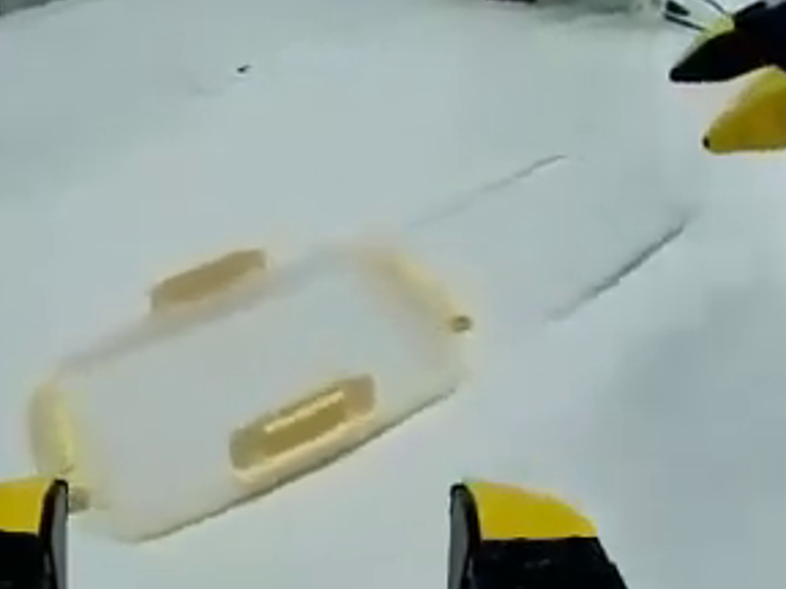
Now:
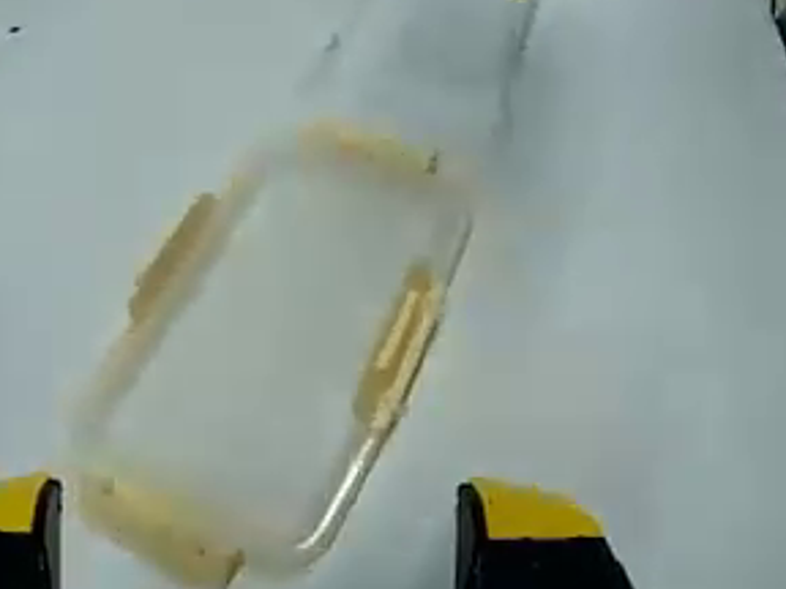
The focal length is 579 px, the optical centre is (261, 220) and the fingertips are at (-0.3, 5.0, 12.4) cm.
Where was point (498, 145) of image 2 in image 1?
[540, 332]
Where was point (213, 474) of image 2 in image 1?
[123, 442]
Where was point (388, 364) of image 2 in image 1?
[278, 432]
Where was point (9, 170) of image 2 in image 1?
[168, 170]
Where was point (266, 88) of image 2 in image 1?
[397, 203]
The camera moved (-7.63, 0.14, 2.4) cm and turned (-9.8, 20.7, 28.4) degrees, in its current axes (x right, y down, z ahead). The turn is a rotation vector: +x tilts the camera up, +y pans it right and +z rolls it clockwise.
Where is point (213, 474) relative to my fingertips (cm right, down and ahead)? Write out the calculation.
In image 1: (123, 442)
Lens distortion: large, but it mostly cancels out here
Corrected for the turn = (123, 442) rotated by (9.8, -20.7, -28.4) degrees = (12, 450)
Shift in x = 12 - 213 = -201 px
Pixels from centre = 12 - 261 = -249 px
Depth = (focal length * move right - pixels from centre * move ahead) / shift = (579 * (-7.63) - (-249) * 2.4) / (-201) = (-4417.77 - (-597.6)) / (-201) = -3820.17 / (-201) = 19.0 cm
Right of the camera: about -1.7 cm
Down from the camera: about 9.0 cm
Offset = (right, down, depth) - fingertips = (-1.7, 9.0, 19.0) - (-0.3, 5.0, 12.4) = (-1.4, 4.0, 6.6) cm
Between the fingers? no
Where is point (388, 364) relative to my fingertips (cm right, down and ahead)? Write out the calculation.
In image 1: (278, 432)
Lens distortion: small
Corrected for the turn = (278, 432) rotated by (9.8, -20.7, -28.4) degrees = (150, 350)
Shift in x = 150 - 388 = -238 px
Pixels from centre = 150 - 261 = -111 px
Depth = (focal length * move right - pixels from centre * move ahead) / shift = (579 * (-7.63) - (-111) * 2.4) / (-238) = (-4417.77 - (-266.4)) / (-238) = -4151.37 / (-238) = 17.4 cm
Right of the camera: about 4.0 cm
Down from the camera: about 4.5 cm
Offset = (right, down, depth) - fingertips = (4.0, 4.5, 17.4) - (-0.3, 5.0, 12.4) = (4.3, -0.5, 5.0) cm
Between the fingers? no
